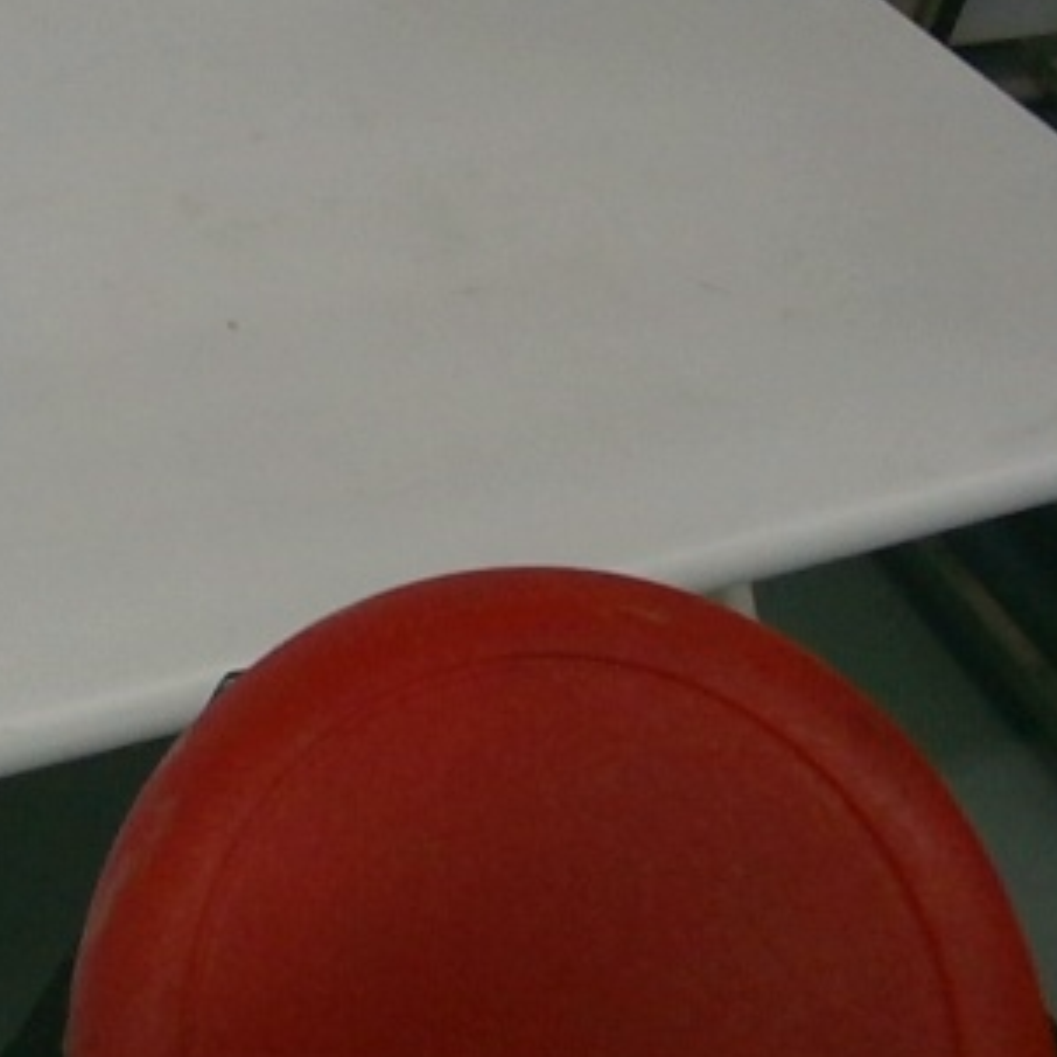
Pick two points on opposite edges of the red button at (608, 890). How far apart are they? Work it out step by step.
Real size ~ 4.5 cm
Edges: (96, 890), (1006, 890)
Apparent size = 1006 - 96 = 910 px
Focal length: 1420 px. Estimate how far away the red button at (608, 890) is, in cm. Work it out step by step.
Depth = focal length * real size / apparent size = 1420 * 4.5 / 910 = 7.0 cm
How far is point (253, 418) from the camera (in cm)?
51.6
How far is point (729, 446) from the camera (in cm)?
52.8
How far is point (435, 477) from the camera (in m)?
0.50
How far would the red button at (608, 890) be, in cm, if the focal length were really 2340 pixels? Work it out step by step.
Depth = focal length * real size / apparent size = 2340 * 4.5 / 910 = 11.6 cm
